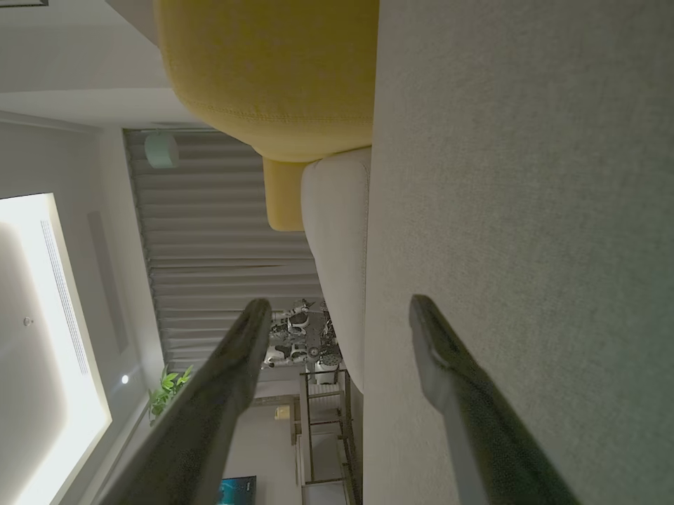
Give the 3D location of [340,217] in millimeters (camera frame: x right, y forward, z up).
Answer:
(7, 805, 79)

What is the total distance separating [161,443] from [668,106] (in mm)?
151

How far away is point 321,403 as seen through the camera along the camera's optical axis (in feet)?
11.068

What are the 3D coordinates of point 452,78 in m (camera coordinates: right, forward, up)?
(0.067, 0.207, 0.101)

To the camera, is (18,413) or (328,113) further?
(18,413)

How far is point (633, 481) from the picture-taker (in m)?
0.108

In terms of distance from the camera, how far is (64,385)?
3030mm

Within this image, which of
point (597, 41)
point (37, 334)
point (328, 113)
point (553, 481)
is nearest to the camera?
point (553, 481)

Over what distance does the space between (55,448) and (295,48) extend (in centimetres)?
387.4

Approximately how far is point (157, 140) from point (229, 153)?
78.6cm

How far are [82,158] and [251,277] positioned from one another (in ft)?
6.493

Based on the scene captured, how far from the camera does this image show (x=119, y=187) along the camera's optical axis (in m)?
3.608

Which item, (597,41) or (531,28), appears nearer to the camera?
(597,41)

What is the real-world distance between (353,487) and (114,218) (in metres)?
3.533

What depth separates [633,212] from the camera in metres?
0.108

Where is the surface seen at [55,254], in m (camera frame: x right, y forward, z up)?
(-2.431, 2.938, -0.019)

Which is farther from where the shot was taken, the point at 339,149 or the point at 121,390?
the point at 121,390

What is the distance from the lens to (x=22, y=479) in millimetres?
2394

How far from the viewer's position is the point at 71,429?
3.036 metres

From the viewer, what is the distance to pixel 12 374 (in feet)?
8.085

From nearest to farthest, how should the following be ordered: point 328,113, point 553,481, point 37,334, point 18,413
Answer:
point 553,481
point 328,113
point 18,413
point 37,334

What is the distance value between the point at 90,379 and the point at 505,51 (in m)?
4.206

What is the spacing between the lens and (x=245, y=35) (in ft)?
1.684
